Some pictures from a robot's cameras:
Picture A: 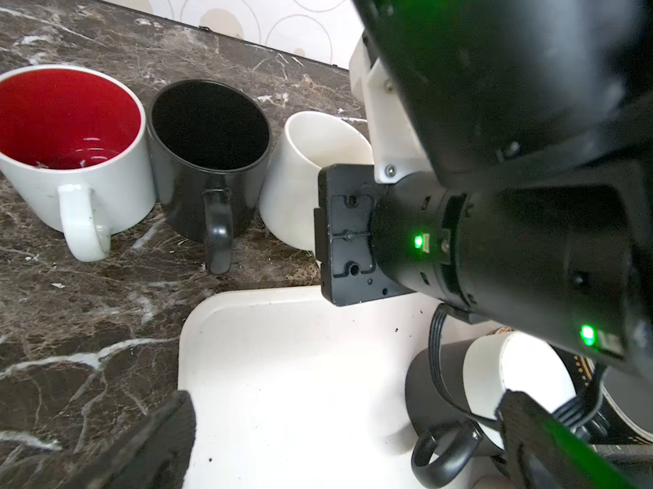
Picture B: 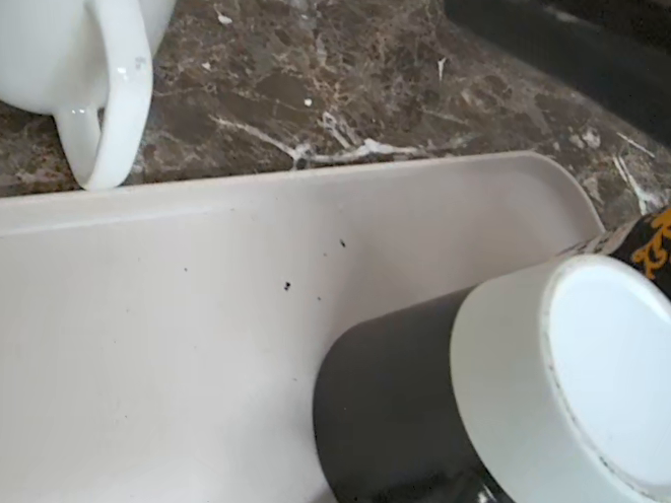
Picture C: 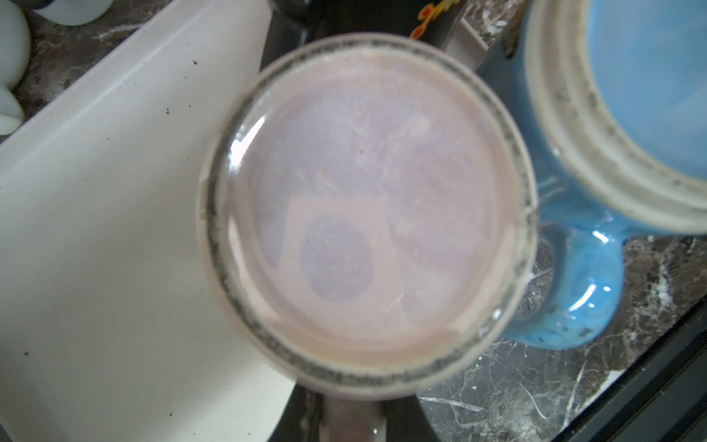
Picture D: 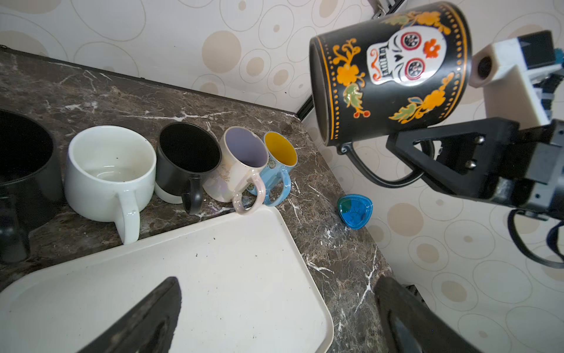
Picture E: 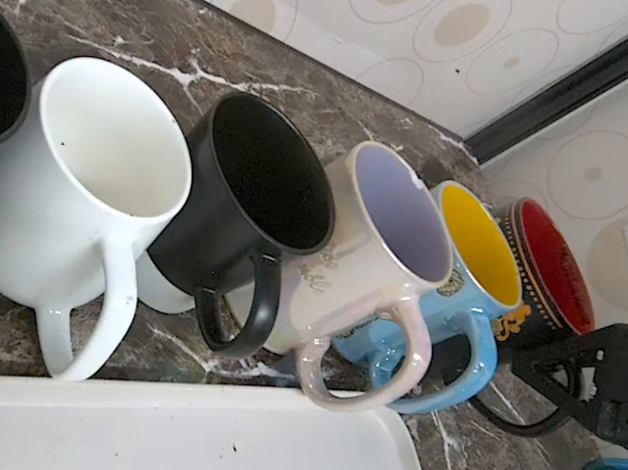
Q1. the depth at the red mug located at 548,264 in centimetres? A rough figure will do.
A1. Its depth is about 56 centimeters.

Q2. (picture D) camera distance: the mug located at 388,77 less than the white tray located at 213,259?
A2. yes

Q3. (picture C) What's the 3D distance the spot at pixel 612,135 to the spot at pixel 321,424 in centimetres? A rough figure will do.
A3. Straight line: 9 centimeters.

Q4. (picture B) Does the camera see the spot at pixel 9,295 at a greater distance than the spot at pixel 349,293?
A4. no

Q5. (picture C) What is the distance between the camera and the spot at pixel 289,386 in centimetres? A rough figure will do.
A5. Roughly 16 centimeters.

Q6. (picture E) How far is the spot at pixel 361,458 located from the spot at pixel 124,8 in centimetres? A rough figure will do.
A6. Somewhere around 34 centimeters.

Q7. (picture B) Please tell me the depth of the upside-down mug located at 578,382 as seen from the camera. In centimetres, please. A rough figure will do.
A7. 21 centimeters from the camera.

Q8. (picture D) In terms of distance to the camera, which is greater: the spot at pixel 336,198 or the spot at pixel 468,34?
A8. The spot at pixel 336,198 lies farther out.

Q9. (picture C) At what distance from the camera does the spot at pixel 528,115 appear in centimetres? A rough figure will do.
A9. 7 centimeters, roughly.

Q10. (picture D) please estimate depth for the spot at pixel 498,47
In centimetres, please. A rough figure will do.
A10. Somewhere near 18 centimeters.

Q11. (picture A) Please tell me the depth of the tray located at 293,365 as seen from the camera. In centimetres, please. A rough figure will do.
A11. Approximately 26 centimeters.

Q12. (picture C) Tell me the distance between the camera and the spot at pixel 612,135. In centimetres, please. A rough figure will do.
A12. It's about 6 centimeters away.

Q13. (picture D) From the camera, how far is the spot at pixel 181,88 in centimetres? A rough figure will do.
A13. Around 50 centimeters.

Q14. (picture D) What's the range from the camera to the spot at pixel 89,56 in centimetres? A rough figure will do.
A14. About 39 centimeters from the camera.

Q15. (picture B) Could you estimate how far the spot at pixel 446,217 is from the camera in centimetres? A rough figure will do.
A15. The depth is 36 centimeters.

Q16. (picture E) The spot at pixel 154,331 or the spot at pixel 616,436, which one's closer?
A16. The spot at pixel 154,331 is in front.

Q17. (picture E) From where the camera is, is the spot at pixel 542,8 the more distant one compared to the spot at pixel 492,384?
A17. yes

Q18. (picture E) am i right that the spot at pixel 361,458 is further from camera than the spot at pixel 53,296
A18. yes

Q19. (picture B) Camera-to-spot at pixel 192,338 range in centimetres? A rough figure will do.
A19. About 26 centimeters from the camera.

